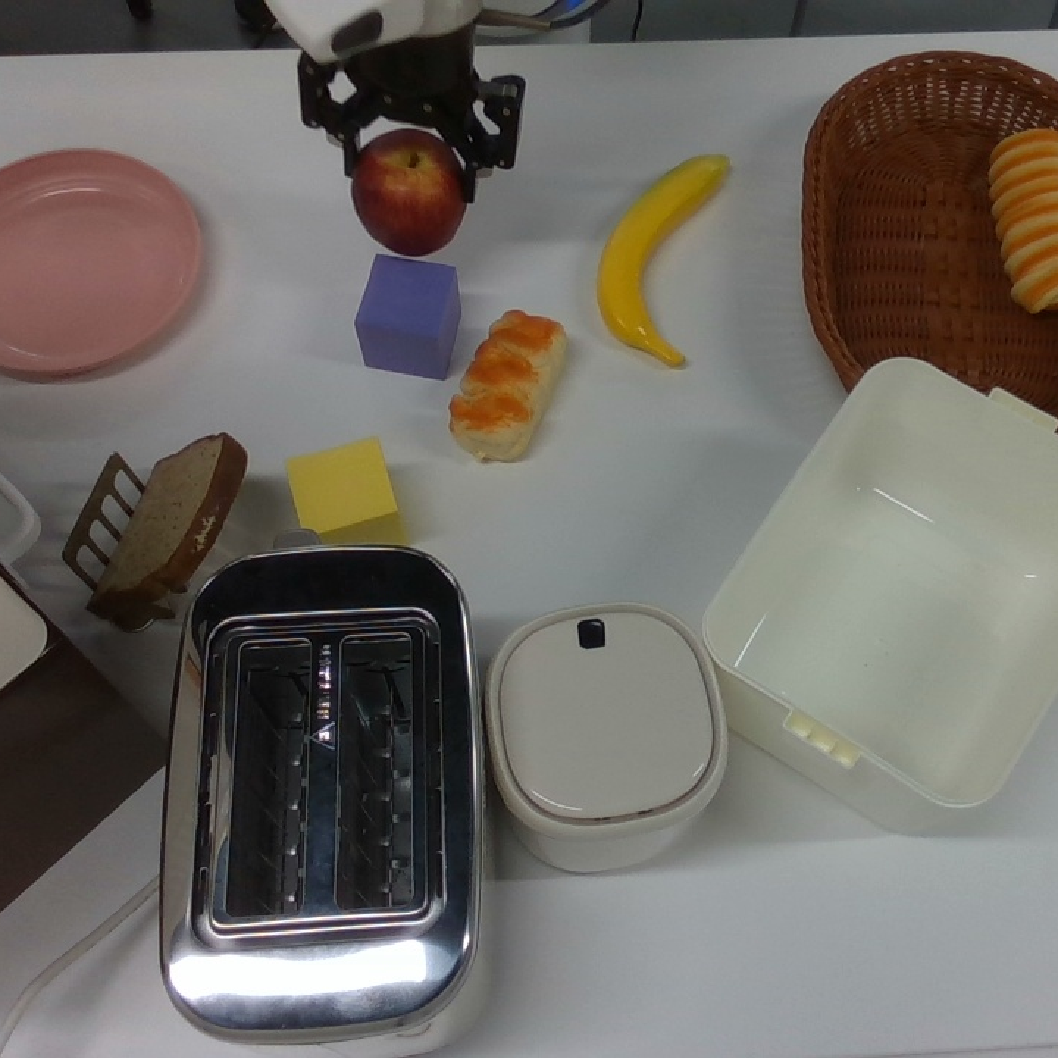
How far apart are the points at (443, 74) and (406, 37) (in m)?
0.036
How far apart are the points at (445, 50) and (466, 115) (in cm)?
9.1
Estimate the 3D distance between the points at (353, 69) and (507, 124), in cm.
10.2
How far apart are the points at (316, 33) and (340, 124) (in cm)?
15.8
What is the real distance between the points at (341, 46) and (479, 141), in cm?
16.7
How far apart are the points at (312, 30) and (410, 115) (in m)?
0.145
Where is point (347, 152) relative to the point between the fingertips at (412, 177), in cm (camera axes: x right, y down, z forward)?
-4.0, -0.9, -3.0
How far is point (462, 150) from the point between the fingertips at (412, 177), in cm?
6.4
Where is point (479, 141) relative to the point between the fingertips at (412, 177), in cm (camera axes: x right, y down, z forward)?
5.2, -1.3, -4.1
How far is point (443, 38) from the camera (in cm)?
76.9
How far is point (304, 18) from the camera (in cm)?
71.4
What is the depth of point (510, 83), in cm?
84.0
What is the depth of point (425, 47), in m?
0.769
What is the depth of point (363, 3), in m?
0.714
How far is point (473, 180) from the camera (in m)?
0.908
